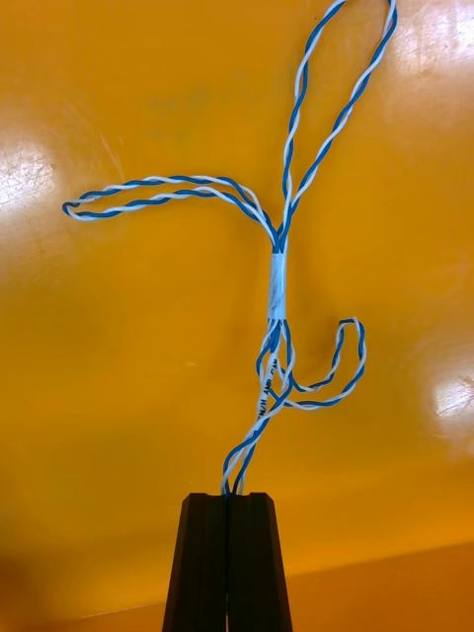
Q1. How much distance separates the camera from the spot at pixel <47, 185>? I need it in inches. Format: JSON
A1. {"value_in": 4.8}

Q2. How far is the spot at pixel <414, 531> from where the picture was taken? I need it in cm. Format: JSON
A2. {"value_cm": 17.3}

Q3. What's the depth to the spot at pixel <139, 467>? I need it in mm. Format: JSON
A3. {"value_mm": 160}

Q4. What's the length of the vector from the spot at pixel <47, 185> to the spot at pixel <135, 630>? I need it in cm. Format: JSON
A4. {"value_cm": 20.2}

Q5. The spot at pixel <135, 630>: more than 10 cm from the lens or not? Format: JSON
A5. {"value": true}

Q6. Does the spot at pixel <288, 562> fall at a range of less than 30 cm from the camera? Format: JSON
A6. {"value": true}

